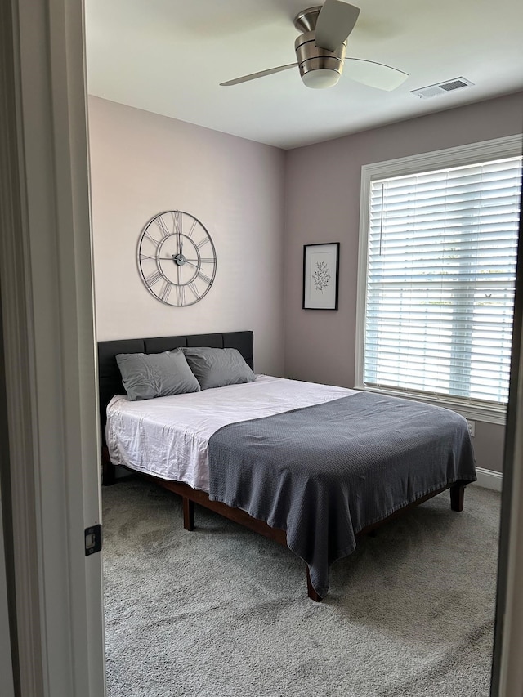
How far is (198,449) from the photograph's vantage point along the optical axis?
2.96 meters

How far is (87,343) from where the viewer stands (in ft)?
3.33

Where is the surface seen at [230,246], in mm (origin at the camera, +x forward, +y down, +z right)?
(4844, -952, -293)

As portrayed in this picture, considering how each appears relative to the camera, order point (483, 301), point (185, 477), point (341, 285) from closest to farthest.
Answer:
1. point (185, 477)
2. point (483, 301)
3. point (341, 285)

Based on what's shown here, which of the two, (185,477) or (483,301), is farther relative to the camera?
(483,301)

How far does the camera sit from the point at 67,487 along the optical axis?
0.99 m

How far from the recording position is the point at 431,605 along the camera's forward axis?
96.3 inches

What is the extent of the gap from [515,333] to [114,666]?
85.5 inches

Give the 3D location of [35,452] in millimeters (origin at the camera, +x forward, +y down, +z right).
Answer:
(958, 191, -417)

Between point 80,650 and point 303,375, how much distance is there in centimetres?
434

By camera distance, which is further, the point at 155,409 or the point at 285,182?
the point at 285,182

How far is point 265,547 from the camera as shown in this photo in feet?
9.75

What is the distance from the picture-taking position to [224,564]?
110 inches

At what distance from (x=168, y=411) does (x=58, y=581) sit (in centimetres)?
243

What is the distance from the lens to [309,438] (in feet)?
9.13

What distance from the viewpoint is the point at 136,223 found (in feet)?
13.5

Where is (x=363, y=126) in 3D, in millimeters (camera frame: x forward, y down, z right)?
(4395, -1880, 860)

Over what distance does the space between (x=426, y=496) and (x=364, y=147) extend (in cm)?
302

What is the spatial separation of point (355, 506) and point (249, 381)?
7.06ft

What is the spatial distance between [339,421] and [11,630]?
2.36 m

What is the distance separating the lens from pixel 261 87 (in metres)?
3.56

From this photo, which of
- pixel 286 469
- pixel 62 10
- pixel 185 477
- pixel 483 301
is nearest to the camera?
pixel 62 10
